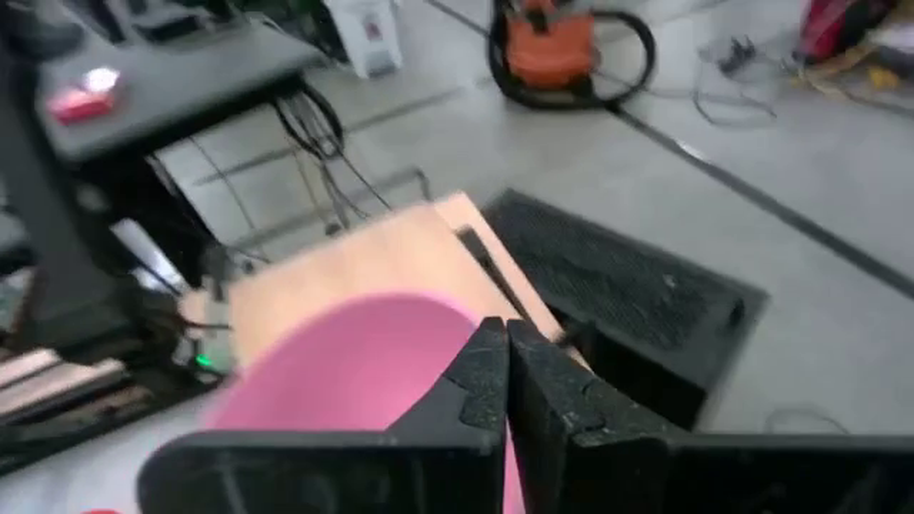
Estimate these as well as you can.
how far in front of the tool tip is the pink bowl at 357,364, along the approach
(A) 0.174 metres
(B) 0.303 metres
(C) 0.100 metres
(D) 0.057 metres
(C)
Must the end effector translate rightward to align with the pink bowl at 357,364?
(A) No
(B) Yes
(A)
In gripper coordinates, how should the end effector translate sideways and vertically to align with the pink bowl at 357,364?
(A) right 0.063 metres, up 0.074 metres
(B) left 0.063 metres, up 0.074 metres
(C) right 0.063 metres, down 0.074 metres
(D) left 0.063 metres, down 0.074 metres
(D)
